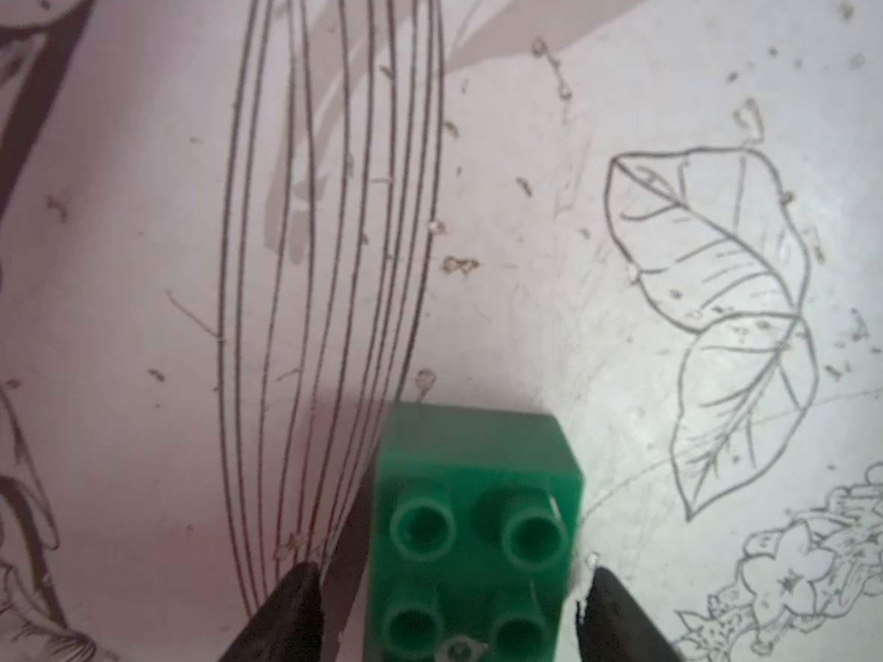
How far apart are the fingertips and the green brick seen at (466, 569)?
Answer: Roughly 2.4 cm.
